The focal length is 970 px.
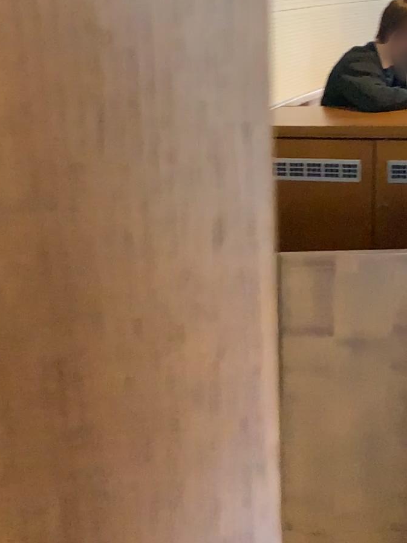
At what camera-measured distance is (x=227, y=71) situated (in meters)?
0.26

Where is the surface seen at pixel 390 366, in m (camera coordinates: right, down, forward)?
(0.38, 0.19, 1.95)

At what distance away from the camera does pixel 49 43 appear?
248 millimetres

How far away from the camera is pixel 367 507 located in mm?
2037

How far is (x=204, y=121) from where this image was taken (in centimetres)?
26

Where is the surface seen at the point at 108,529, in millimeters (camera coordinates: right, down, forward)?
(-29, 78, 291)

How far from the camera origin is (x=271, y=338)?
1.65 ft

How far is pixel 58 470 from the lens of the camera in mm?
283

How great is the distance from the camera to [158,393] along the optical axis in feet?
0.92

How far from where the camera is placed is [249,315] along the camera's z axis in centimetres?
28

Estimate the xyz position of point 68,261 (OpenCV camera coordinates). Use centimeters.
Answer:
(-4, 0, 27)

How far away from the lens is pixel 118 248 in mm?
267
